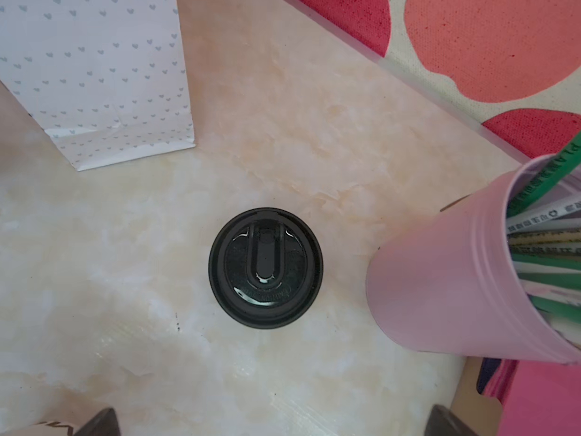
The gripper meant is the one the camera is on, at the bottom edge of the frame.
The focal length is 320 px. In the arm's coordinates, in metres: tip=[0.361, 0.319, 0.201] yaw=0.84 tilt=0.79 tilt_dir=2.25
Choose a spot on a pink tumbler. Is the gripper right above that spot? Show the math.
Pink tumbler: at (445, 288)
Where the gripper would land: (233, 381)
Offset right in the picture ≈ 0.133 m
Offset up in the picture ≈ 0.061 m
Picture right, in the arm's axes = (cos(yaw), sin(yaw)) = (cos(0.84), sin(0.84)) = (0.667, 0.745)
Picture up, in the arm's axes = (-sin(yaw), cos(yaw)) = (-0.745, 0.667)
Move = offset right · picture right + offset up · picture up = 0.133 · (0.667, 0.745) + 0.061 · (-0.745, 0.667) = (0.043, 0.140) m
New position = tip + move = (0.361, 0.319) + (0.043, 0.140) = (0.404, 0.459) m
Distance to move = √(0.043² + 0.140²) = 0.146 m
Lined up (within 0.02 m)? 0.146 ≥ 0.02, so no
